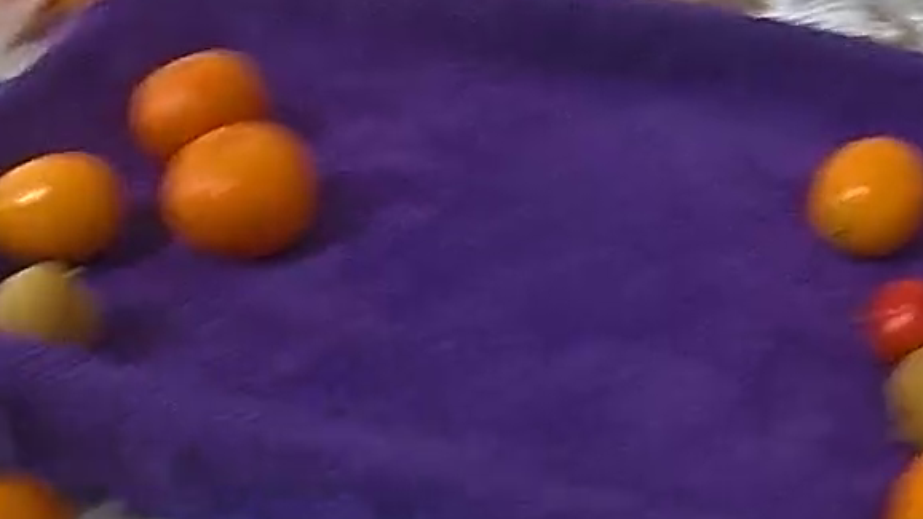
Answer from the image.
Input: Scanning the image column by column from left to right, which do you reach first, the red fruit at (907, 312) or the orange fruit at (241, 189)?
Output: the orange fruit
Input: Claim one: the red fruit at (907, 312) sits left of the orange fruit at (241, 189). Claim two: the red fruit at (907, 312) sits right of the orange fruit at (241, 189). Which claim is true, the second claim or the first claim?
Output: the second claim
